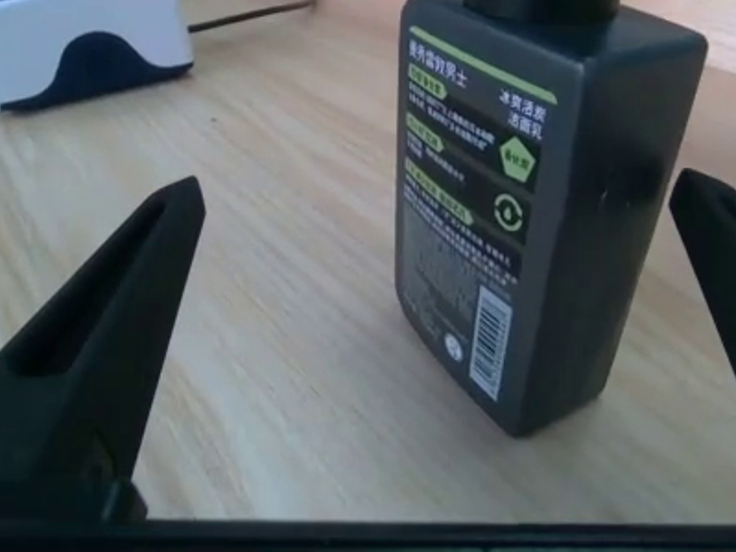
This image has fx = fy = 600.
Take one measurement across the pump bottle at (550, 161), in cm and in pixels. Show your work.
True span ≈ 6.8 cm
Opposite edges: (398, 158), (674, 164)
Span in the image = √((674 - 398)² + (164 - 158)²) = 276 px
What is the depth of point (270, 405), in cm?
16.6
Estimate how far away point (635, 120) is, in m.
0.111
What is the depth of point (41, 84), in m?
0.323
